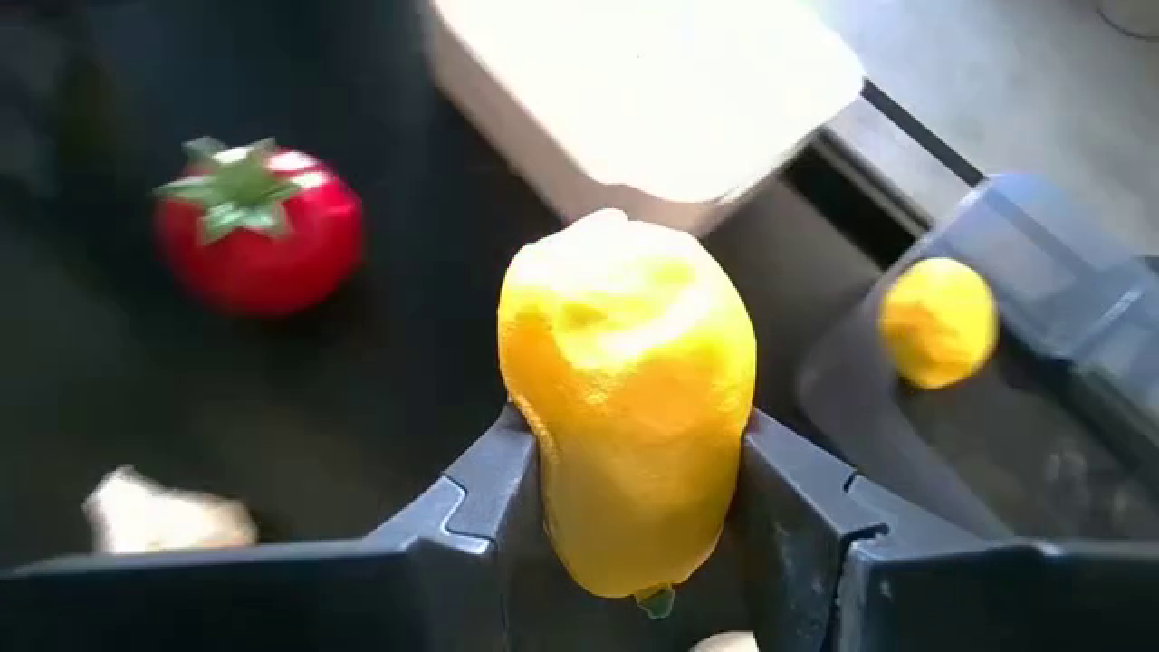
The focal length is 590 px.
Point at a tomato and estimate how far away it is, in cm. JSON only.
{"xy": [259, 214], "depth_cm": 21.6}
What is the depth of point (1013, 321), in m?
0.32
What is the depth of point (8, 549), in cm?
21.4
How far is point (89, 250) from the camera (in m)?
0.26
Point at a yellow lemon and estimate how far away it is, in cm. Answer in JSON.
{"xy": [625, 326], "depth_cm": 9.0}
